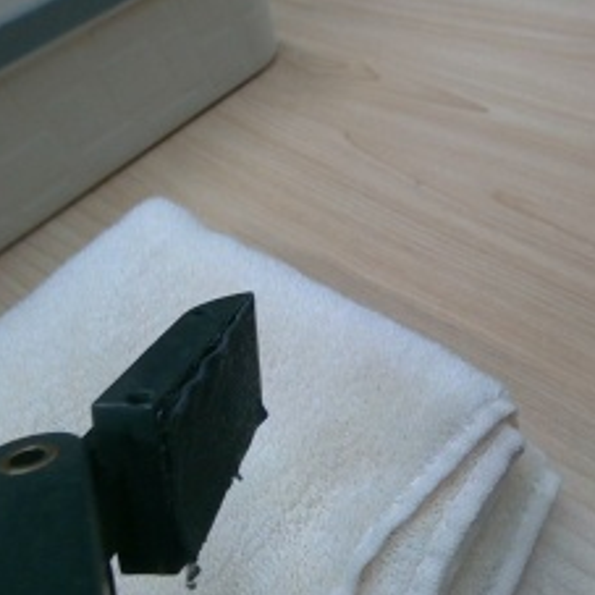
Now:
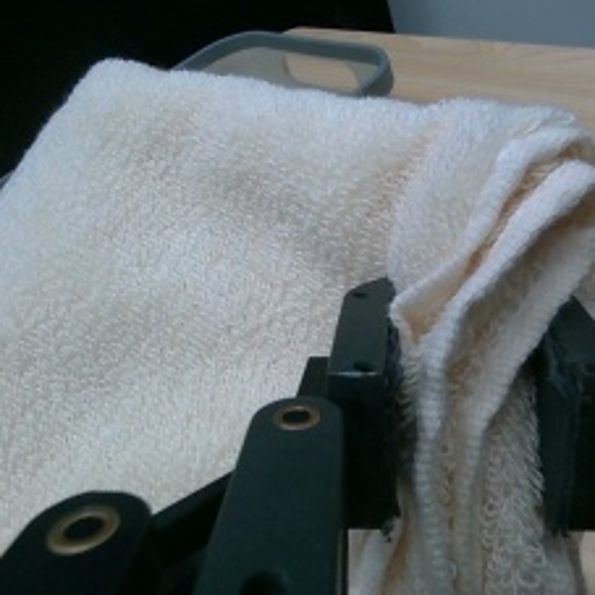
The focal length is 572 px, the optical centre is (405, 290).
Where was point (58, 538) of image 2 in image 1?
on the gripper
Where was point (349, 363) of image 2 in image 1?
on the gripper
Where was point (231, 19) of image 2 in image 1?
out of view
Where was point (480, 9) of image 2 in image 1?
out of view
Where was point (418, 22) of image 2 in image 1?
out of view
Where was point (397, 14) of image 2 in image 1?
out of view
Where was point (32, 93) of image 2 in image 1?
out of view
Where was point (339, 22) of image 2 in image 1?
out of view
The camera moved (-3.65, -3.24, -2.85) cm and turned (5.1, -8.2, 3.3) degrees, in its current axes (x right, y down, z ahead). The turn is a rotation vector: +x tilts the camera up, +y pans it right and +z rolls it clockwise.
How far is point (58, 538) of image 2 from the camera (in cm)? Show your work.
Match in image 1: it moves with the camera, so can't triangulate
Estimated depth ≈ 5.4 cm
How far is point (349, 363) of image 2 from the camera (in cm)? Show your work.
Match in image 1: it moves with the camera, so can't triangulate
Estimated depth ≈ 7.6 cm
